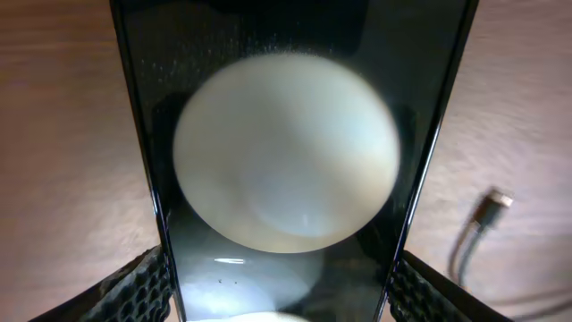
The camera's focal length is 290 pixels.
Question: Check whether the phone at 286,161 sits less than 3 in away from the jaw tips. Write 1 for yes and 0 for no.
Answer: 1

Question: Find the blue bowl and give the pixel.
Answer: I don't see any blue bowl in this image.

